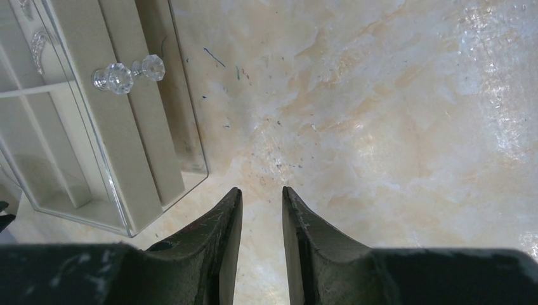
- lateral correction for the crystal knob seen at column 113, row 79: left
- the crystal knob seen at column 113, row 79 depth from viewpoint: 164 mm
